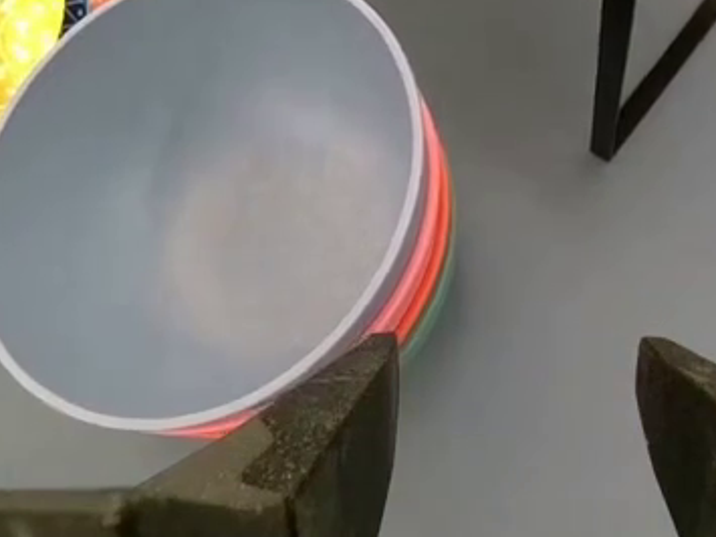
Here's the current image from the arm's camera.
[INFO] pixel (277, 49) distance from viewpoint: 0.242 meters.
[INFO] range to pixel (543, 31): 0.326 meters.
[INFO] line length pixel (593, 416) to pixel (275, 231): 0.152 meters.
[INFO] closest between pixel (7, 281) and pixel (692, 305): Pixel (7, 281).
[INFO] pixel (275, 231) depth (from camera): 0.266 meters.
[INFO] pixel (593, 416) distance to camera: 0.264 meters.
